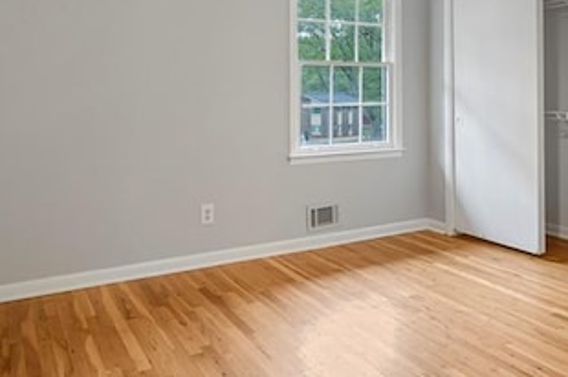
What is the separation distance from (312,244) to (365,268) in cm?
57

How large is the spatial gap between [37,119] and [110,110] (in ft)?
1.35

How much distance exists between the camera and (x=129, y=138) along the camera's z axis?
3410mm

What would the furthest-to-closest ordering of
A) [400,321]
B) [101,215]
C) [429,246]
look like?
[429,246], [101,215], [400,321]

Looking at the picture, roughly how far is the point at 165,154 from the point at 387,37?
212 centimetres

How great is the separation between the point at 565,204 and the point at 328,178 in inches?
77.9

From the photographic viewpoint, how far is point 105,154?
3355mm

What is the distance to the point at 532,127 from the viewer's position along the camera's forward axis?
375cm

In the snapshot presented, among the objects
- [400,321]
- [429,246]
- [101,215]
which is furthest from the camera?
[429,246]

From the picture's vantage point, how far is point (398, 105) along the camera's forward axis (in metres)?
4.42

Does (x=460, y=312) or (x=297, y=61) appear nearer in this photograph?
(x=460, y=312)

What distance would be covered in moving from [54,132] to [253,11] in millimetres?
1545

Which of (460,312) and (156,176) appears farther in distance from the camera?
(156,176)

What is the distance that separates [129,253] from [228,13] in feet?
5.64

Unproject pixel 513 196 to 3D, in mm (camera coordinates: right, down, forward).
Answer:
(1724, 46, 3969)

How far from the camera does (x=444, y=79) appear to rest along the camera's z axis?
4.36 meters

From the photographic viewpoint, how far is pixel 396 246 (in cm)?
422

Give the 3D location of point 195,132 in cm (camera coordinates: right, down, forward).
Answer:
(-59, -39, 361)

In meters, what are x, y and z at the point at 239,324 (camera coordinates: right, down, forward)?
(-0.22, 0.67, 2.86)

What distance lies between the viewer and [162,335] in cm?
275

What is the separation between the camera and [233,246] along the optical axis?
12.7ft

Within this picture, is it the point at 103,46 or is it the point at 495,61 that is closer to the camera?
the point at 103,46

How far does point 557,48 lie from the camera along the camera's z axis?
417 centimetres
